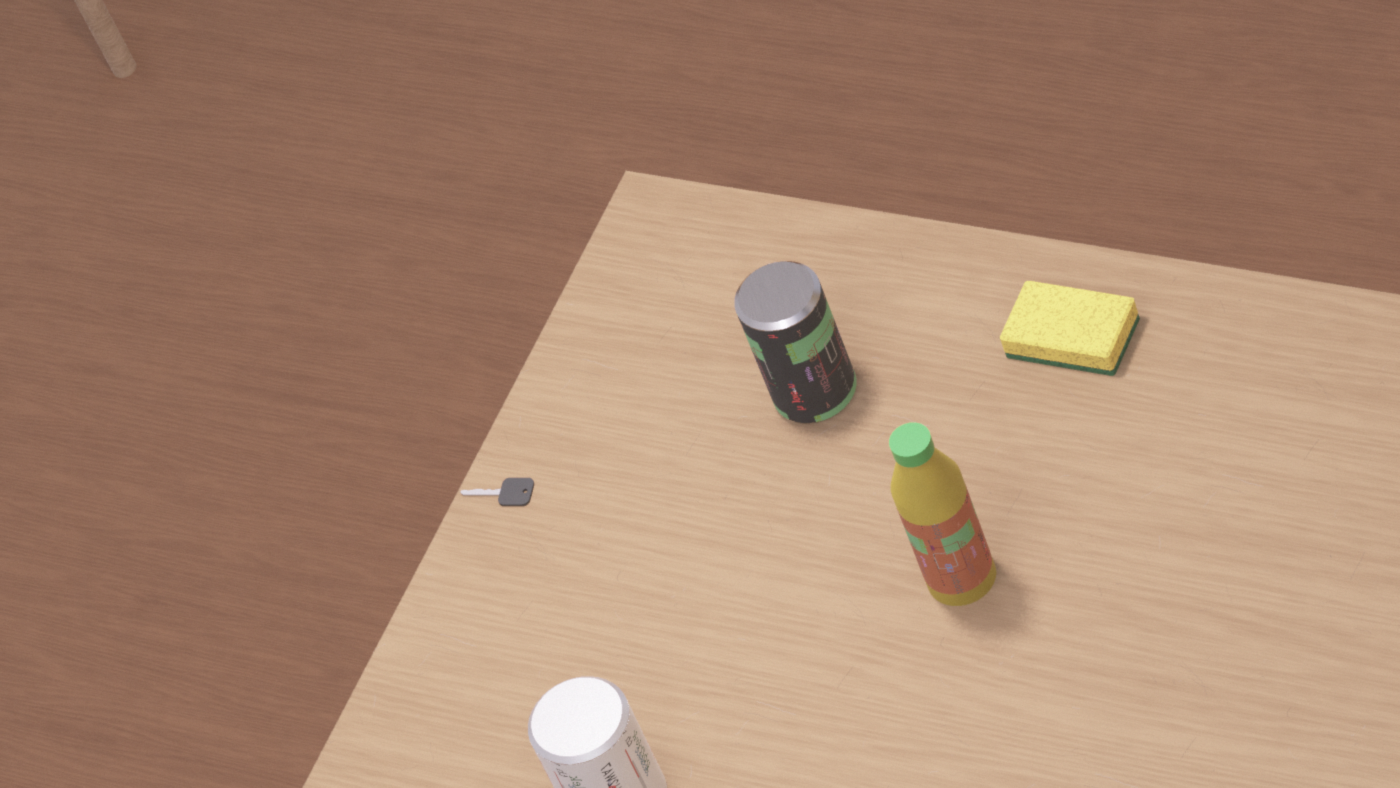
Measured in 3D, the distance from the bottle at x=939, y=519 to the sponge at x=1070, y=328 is 0.8 ft.
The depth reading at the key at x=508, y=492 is 11.8 ft.
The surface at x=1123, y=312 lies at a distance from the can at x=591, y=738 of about 1.8 ft.
